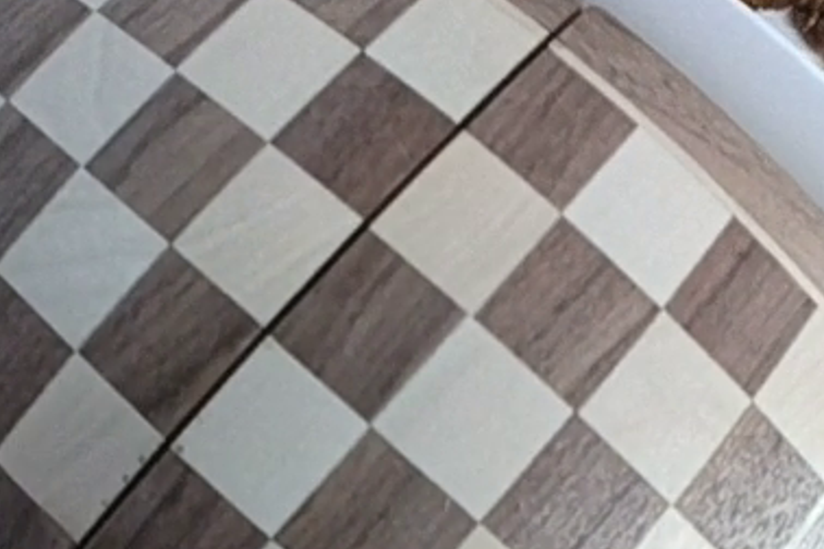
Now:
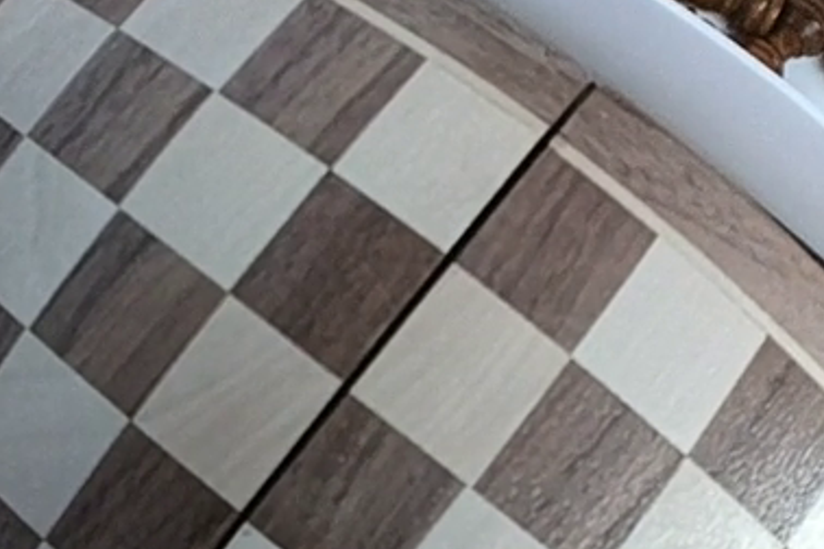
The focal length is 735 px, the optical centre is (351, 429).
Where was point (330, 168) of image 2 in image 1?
[362, 50]
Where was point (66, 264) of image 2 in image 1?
[124, 114]
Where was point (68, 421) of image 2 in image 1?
[112, 245]
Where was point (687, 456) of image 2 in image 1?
[663, 309]
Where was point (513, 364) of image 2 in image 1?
[511, 216]
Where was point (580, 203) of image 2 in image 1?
[573, 93]
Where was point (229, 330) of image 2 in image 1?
[267, 172]
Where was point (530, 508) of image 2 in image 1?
[524, 339]
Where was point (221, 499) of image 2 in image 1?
[247, 314]
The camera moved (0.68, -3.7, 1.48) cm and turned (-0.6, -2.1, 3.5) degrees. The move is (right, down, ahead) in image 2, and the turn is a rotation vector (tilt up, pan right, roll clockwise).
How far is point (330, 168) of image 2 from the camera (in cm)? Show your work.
In image 1: (362, 50)
Lens distortion: too large to triangulate
Depth: about 13.5 cm
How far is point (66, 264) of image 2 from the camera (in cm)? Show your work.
In image 1: (124, 114)
Lens distortion: too large to triangulate
Depth: about 13.8 cm
